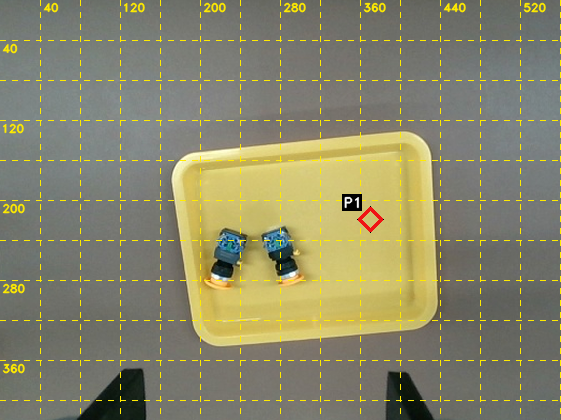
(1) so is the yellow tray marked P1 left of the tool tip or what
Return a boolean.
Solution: false
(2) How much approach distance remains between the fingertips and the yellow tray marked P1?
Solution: Still 40.4 cm.
